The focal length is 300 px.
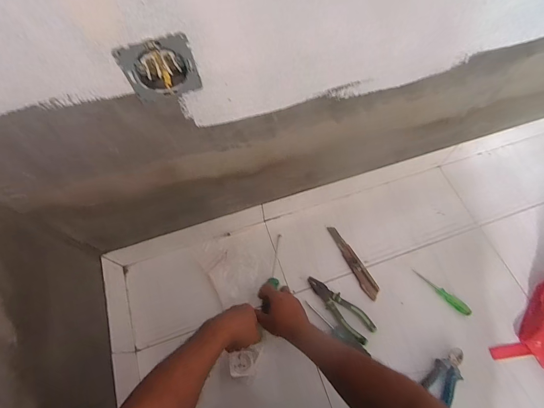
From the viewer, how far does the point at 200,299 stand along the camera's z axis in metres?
0.695

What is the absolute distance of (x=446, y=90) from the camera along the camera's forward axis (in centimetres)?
51.1

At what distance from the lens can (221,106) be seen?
1.262ft

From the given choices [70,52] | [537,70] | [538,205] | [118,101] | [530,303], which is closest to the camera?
[70,52]

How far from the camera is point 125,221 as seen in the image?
1.866 ft

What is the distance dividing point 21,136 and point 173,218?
0.294 meters

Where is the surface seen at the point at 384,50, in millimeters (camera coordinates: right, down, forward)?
(146, -200, 394)

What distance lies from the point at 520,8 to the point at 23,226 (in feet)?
2.454

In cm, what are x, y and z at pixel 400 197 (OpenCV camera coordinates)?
(34.0, -1.7, 79.8)

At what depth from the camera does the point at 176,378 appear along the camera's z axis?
13.87 inches

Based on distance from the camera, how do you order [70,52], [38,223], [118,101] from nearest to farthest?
[70,52]
[118,101]
[38,223]

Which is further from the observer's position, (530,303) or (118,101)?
(530,303)

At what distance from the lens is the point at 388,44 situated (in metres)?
0.388

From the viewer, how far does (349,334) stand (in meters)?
0.648

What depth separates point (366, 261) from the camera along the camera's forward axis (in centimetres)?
72.2

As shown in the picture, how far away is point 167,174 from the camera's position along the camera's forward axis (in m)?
0.480

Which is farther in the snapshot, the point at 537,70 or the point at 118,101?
the point at 537,70

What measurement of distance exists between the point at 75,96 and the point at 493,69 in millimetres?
598

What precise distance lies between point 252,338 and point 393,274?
37.2cm

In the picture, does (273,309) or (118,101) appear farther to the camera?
(273,309)

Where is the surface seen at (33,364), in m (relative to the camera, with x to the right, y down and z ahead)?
(-0.300, 0.202, 0.381)

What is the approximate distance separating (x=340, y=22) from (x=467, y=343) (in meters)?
0.693

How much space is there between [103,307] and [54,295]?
0.446 feet
